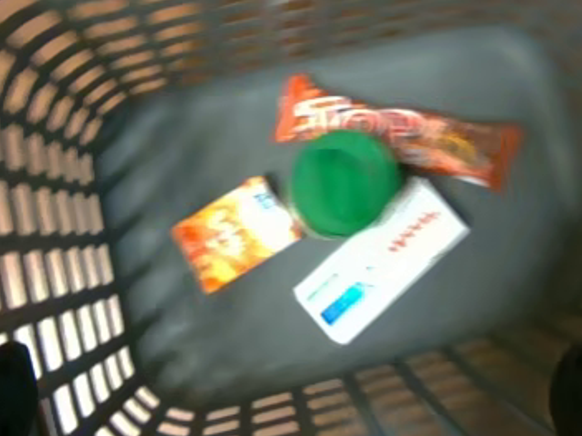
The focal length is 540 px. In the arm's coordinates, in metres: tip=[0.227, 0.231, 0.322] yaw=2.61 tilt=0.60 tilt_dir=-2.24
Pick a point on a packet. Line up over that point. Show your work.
Packet: pixel (466, 150)
Going straight down, the gripper lands at: (251, 285)
Offset right in the image ≈ 0.158 m
Offset up in the image ≈ 0.101 m
Image right, in the arm's axes = (cos(yaw), sin(yaw)) = (cos(2.61), sin(2.61)) = (-0.862, 0.507)
Image up, in the arm's axes = (-sin(yaw), cos(yaw)) = (-0.507, -0.862)
Move = offset right * image right + offset up * image up = 0.158 * (-0.862, 0.507) + 0.101 * (-0.507, -0.862) = (-0.187, -0.007) m
Target = tip + move = (0.227, 0.231) + (-0.187, -0.007) = (0.040, 0.224) m
Length of the move = sqrt((-0.187)^2 + (-0.007)^2) = 0.187 m
Lined up already (within 0.02 m)? 0.187 >= 0.02, so no
